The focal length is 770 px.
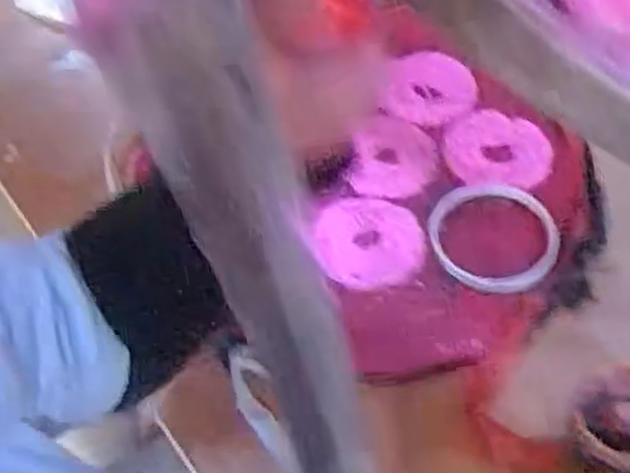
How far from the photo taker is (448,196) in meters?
0.579

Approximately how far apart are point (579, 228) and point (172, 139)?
1.577 feet

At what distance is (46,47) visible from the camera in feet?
2.431

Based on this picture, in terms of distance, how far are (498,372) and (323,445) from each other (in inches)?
4.84

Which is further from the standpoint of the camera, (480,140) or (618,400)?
(480,140)

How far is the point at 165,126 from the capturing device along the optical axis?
0.153 metres

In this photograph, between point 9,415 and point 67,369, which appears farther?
point 67,369

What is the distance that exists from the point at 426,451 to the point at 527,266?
155 millimetres

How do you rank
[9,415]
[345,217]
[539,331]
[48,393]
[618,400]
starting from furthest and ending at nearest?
[345,217], [539,331], [618,400], [48,393], [9,415]

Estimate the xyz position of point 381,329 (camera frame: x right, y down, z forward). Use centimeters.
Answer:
(4.5, 6.3, 51.8)

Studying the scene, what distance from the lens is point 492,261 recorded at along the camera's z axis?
540 mm

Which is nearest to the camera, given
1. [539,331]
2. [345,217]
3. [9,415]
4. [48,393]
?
[9,415]

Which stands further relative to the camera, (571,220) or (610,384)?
(571,220)

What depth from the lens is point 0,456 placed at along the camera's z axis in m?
0.311

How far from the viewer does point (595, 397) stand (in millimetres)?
455

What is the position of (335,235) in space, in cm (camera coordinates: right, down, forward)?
(1.5, 0.0, 56.2)

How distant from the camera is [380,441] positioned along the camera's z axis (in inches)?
18.69

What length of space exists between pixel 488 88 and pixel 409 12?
47.7cm

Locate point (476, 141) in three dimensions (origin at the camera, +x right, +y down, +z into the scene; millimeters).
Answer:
(128, -75, 605)

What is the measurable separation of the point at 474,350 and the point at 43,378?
10.76 inches

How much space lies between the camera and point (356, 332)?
1.698 feet

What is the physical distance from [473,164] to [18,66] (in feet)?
1.479

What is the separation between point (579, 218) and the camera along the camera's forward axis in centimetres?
58.1
